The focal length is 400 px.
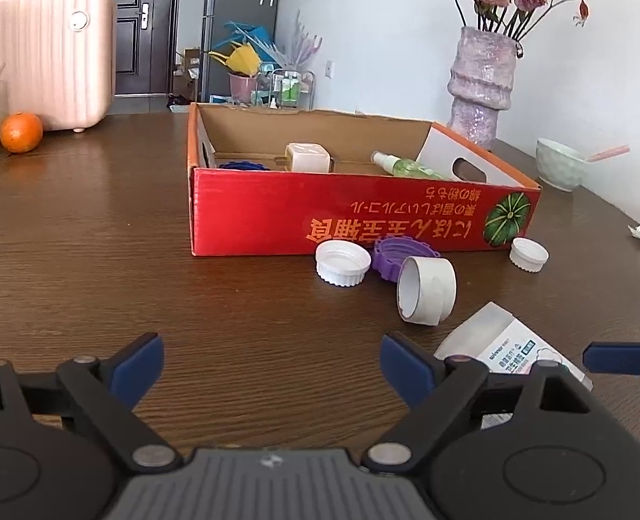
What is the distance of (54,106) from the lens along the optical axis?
466mm

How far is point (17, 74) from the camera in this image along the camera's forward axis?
1.352 feet

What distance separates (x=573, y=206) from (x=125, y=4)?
4792 millimetres

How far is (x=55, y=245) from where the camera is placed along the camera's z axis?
270mm

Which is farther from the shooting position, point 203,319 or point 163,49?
point 163,49

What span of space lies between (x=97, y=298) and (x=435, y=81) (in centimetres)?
127.3

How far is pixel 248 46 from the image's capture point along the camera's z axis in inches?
96.09

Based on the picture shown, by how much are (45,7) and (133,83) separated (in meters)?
4.432

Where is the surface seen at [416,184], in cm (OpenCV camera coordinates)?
(7.6, -5.8, 30.5)

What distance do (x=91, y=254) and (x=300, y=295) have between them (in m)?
0.162

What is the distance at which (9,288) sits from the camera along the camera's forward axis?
8.60 inches

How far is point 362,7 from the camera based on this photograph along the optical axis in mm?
1561

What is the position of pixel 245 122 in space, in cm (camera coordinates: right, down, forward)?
(-8.8, -16.6, 46.1)

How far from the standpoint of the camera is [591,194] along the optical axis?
0.663 meters

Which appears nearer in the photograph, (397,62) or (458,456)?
(458,456)

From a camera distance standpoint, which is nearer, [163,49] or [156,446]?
[156,446]

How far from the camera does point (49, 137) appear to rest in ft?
1.573
